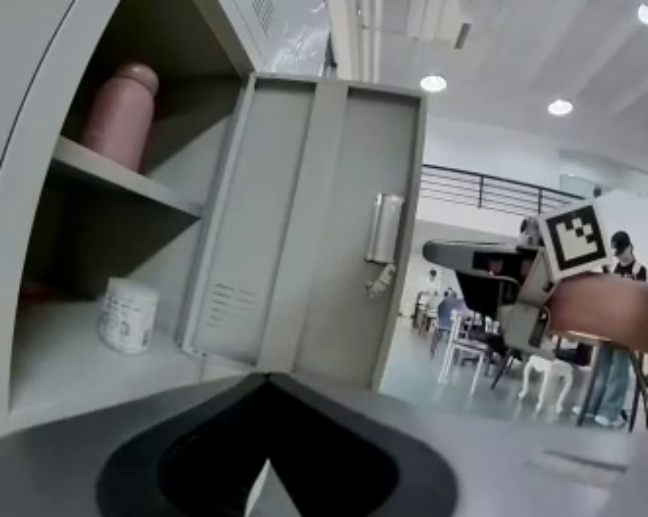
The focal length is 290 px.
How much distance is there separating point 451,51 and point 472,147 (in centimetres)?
233.9

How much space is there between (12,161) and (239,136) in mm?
308

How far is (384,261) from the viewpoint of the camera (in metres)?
0.366

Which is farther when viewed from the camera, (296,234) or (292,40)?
(292,40)

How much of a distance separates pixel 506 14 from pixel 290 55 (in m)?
5.457

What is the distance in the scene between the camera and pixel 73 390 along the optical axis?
0.629ft

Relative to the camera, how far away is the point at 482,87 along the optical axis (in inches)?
213.88

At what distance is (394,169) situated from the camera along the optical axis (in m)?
0.374

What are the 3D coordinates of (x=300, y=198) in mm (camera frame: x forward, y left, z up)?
(381, 30, 78)

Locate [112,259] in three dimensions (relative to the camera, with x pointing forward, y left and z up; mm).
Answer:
(419, 353, -7)

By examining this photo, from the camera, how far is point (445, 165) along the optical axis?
6580mm

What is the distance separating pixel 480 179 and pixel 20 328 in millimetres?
7622

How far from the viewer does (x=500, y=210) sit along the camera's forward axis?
638.3 cm

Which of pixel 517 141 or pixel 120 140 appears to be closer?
pixel 120 140

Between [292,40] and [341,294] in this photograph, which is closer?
[341,294]

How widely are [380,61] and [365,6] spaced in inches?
64.04

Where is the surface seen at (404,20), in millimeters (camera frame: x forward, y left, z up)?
(4306, -1577, 4121)

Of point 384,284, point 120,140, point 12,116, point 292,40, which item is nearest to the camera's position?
point 12,116

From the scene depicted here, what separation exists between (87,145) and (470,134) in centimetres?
780.0

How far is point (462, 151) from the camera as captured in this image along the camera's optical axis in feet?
21.318

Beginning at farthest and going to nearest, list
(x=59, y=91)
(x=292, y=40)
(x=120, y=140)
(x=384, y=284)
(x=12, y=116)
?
(x=292, y=40), (x=384, y=284), (x=120, y=140), (x=59, y=91), (x=12, y=116)

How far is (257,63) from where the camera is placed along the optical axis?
1.240ft

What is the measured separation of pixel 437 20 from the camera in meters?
4.160
